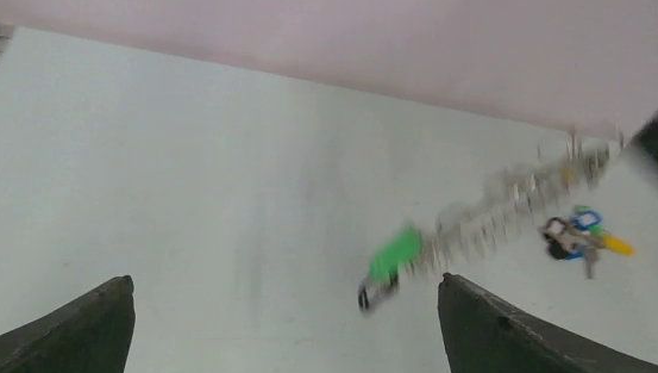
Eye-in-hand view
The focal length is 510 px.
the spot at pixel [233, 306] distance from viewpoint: 19.1 inches
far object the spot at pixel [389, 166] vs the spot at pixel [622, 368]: The spot at pixel [389, 166]
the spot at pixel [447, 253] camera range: 24.0 inches
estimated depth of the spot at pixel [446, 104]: 31.4 inches
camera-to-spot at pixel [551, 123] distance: 33.0 inches
